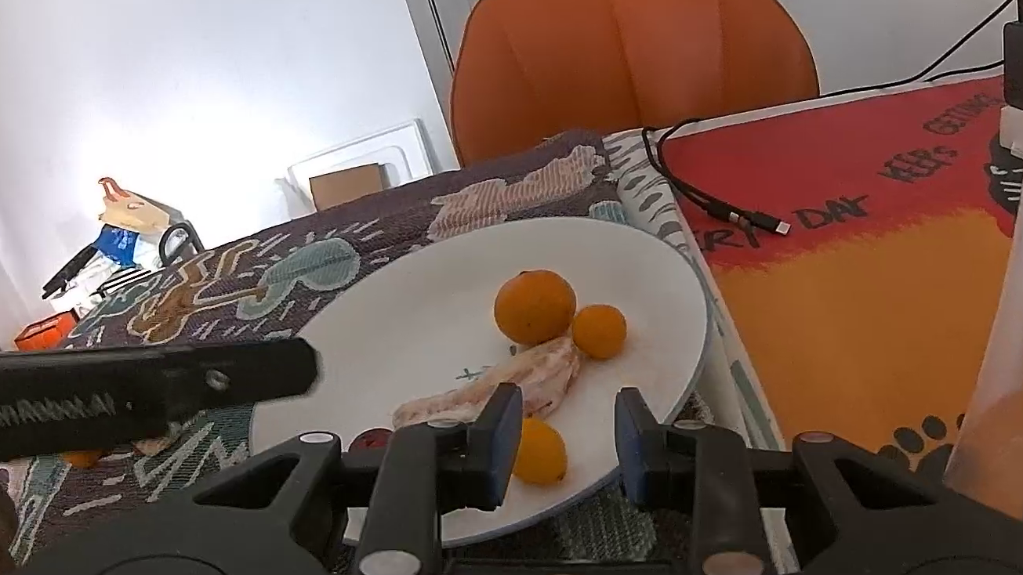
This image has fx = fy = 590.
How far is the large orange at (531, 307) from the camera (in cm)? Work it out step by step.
True size ≈ 4.0 cm
Edges: (494, 320), (575, 293)
Size in pixels = √((575 − 494)² + (320 − 293)²) = 85 px
Depth = focal length × true size ÷ size in pixels = 590 × 4.0 ÷ 85 = 27.8 cm
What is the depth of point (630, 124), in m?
0.782
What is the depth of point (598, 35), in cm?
75.8
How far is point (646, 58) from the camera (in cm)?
76.3
